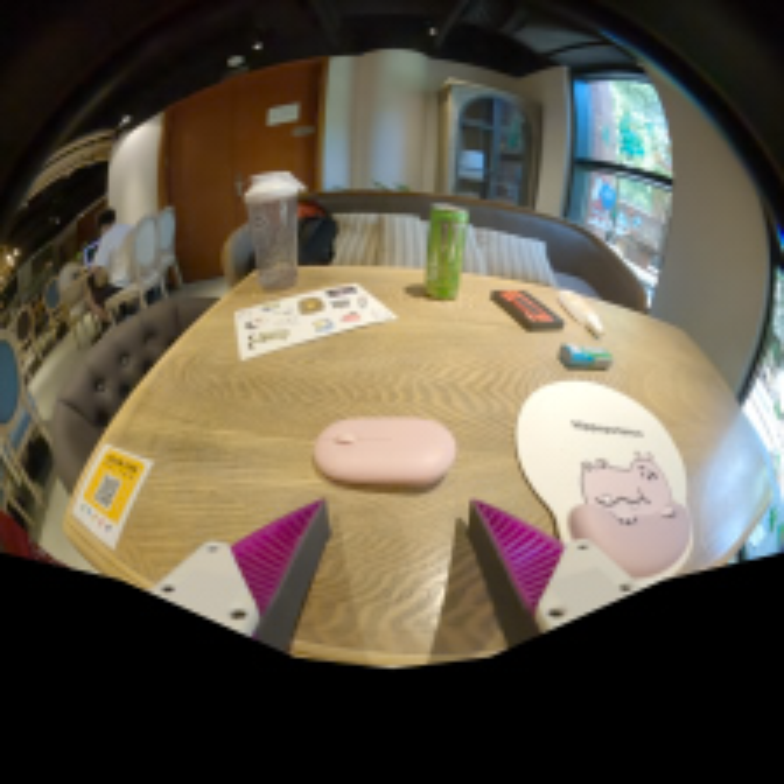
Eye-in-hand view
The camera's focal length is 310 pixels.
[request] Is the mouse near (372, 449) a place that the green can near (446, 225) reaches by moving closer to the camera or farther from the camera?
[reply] closer
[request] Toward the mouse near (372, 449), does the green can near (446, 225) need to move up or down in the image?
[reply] down
